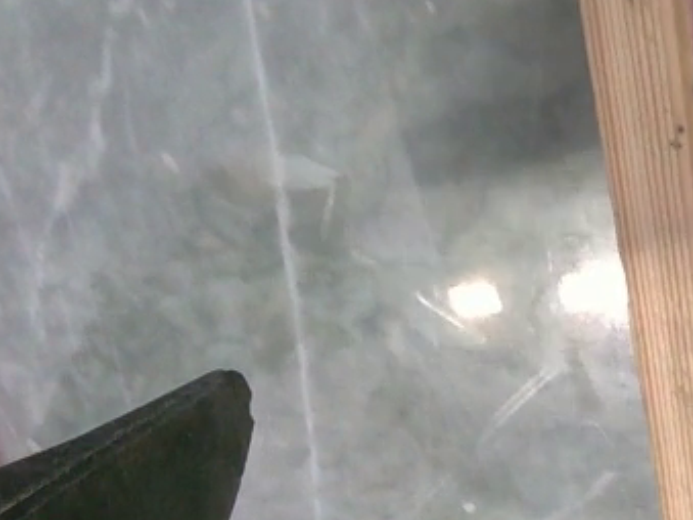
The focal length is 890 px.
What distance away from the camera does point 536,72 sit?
14.7 centimetres

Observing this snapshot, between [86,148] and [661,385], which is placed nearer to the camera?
[661,385]

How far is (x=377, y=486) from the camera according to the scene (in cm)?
23.3

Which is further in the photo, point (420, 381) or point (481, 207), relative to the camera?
point (420, 381)

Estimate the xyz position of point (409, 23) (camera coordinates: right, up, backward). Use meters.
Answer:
(0.012, 0.042, -0.159)

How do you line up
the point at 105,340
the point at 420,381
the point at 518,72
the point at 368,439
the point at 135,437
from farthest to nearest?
the point at 105,340, the point at 368,439, the point at 420,381, the point at 518,72, the point at 135,437

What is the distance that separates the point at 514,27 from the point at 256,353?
12.1cm

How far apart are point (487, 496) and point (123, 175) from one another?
11.9 centimetres

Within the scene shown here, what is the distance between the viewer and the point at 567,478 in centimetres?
18.7

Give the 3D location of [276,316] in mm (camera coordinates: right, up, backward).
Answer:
(-16, -14, -225)

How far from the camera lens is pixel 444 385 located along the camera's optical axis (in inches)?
7.78

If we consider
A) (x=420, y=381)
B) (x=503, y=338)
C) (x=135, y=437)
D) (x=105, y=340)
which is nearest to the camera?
(x=135, y=437)

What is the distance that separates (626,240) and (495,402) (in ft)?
0.231

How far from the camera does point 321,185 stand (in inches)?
7.61

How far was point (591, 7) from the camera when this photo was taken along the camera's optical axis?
0.117m

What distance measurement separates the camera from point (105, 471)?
0.108m

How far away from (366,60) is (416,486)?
0.355 feet

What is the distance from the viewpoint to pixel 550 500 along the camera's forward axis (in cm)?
19.3

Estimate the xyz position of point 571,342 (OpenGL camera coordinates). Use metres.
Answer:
(0.044, -0.016, -0.169)

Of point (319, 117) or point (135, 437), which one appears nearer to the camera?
point (135, 437)

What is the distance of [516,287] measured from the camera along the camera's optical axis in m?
0.172

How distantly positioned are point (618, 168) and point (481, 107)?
0.038m

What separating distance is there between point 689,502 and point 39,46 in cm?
18.3
